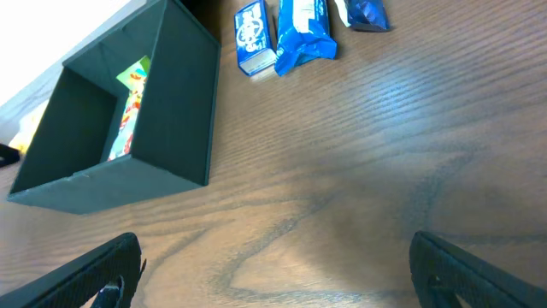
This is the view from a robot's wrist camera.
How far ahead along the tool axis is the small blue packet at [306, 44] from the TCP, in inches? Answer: Approx. 6.7 in.
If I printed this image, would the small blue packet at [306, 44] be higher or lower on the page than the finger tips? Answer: In the image, the small blue packet at [306, 44] appears higher than the finger tips.
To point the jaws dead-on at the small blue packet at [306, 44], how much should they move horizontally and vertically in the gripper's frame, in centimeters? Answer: You'd move 2.8 cm right and 5.8 cm up.
